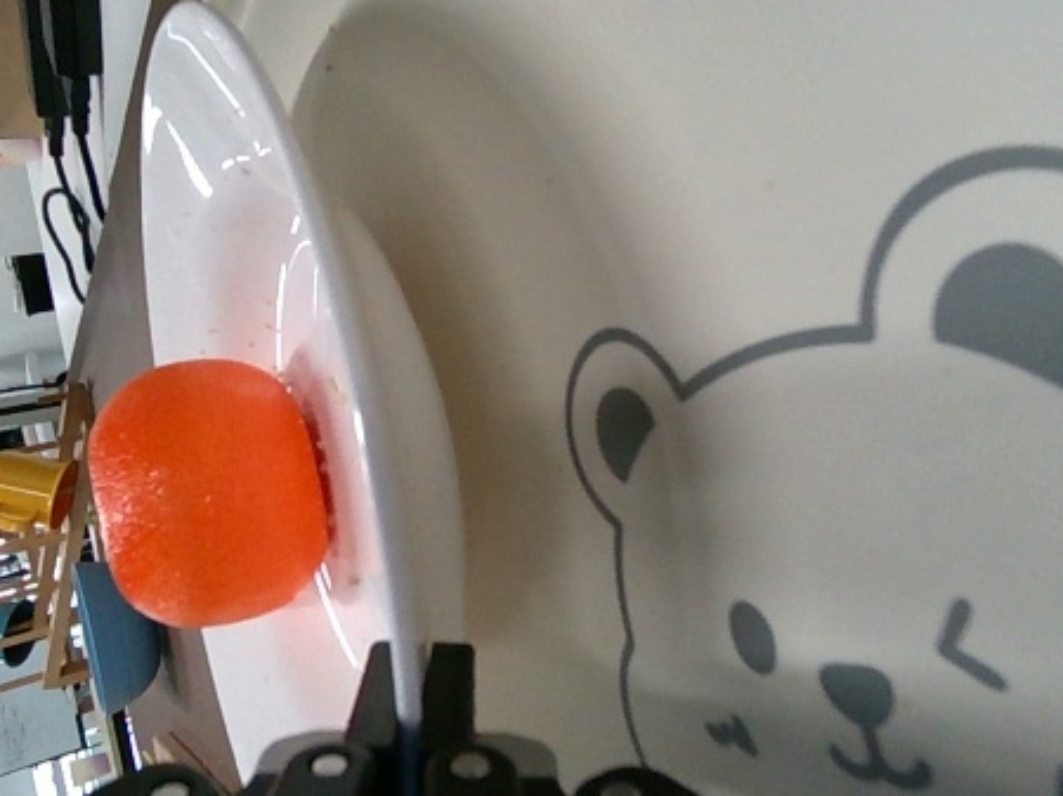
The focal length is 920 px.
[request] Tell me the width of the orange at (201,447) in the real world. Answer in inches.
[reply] 2.1 inches
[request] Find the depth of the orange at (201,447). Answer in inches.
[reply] 8.6 inches
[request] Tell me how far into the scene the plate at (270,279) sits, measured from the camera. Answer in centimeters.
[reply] 25.3 centimeters
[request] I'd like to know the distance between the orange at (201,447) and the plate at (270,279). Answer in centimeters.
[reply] 5.6 centimeters
